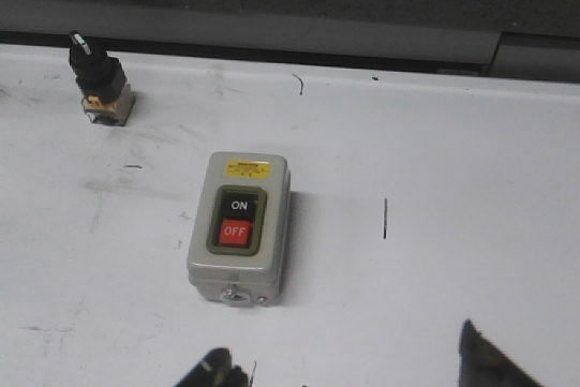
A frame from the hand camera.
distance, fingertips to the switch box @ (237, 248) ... 22.7 cm
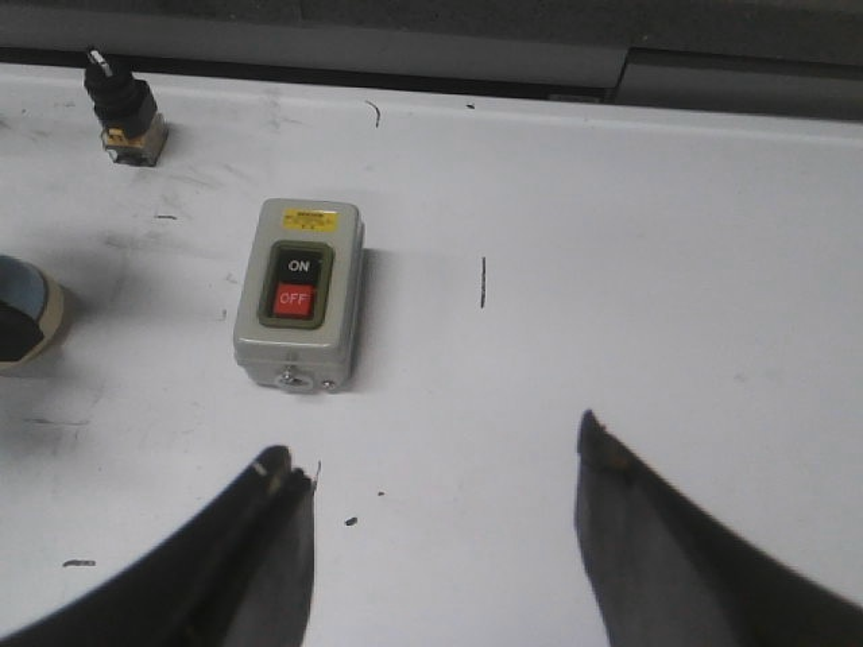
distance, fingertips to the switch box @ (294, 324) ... 22.7 cm
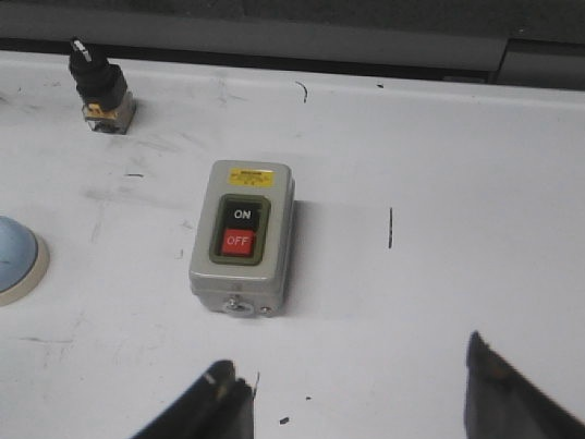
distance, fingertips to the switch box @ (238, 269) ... 22.6 cm
